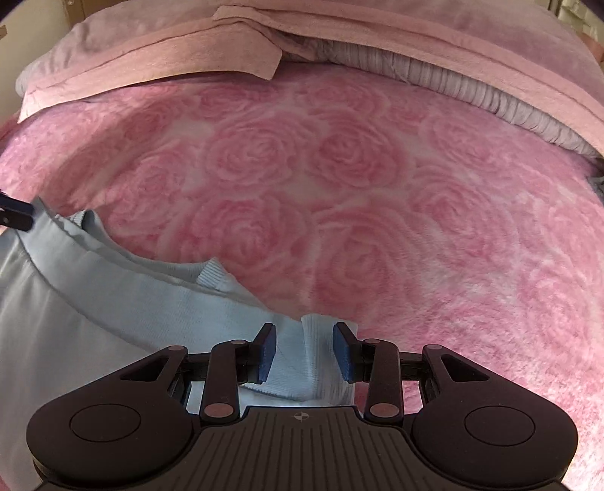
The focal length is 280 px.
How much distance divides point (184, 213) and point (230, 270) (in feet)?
0.278

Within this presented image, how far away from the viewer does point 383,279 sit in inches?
8.51

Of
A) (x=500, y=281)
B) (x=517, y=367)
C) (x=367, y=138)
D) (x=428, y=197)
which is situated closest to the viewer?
(x=517, y=367)

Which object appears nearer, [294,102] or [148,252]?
[148,252]

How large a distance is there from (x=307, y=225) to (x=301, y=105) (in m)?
0.206

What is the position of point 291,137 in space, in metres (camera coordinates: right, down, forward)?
(-0.011, -0.145, 0.306)

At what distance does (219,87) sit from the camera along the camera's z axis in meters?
0.374

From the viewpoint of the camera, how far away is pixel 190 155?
0.976ft

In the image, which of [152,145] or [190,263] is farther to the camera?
[152,145]

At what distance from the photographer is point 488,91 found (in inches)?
12.90

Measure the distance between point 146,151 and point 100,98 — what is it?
12.98 inches

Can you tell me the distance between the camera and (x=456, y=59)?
295 millimetres

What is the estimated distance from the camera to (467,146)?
1.004 feet

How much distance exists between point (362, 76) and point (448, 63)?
0.497ft

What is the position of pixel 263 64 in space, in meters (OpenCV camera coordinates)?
(-0.056, -0.288, 0.336)

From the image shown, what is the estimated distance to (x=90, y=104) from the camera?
41.1 cm

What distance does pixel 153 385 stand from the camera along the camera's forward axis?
6.3 centimetres

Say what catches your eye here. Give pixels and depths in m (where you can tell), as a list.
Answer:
- pillows (159, 60): 0.351 m
- light blue garment (76, 310): 0.177 m
- ribbed band (211, 278)
